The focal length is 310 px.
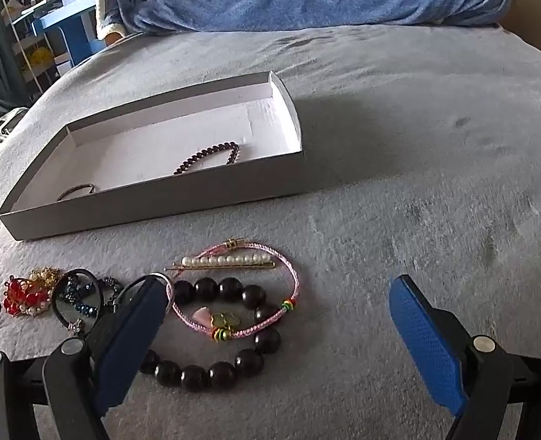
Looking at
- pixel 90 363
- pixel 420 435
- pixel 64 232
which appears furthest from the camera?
pixel 64 232

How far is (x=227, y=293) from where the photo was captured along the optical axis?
0.178 meters

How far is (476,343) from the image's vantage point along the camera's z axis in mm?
68

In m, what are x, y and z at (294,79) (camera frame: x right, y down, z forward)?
(0.035, -0.203, 0.425)

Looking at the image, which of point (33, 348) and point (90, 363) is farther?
point (33, 348)

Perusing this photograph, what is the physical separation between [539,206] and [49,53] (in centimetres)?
253.9

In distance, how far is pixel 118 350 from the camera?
75 millimetres

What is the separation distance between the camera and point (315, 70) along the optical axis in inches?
17.54

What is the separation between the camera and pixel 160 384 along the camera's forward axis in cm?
14.4

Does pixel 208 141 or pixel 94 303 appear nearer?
pixel 94 303

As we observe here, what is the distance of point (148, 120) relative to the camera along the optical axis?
0.367 metres

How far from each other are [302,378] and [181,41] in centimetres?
92.1

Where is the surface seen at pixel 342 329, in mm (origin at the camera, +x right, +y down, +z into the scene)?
(38, 58, 156)

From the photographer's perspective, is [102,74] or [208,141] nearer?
[208,141]

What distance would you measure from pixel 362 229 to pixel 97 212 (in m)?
0.202

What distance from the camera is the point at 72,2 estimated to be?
106.5 cm

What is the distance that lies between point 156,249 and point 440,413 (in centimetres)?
20.5

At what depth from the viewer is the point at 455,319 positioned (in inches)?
3.17

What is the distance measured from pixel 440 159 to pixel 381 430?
22.4cm

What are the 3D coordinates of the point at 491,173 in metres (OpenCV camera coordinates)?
(0.192, -0.037, 0.222)

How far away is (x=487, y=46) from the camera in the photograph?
511 millimetres

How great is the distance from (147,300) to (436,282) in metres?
0.154

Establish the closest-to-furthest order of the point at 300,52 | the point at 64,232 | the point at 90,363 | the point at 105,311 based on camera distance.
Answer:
the point at 90,363
the point at 105,311
the point at 64,232
the point at 300,52
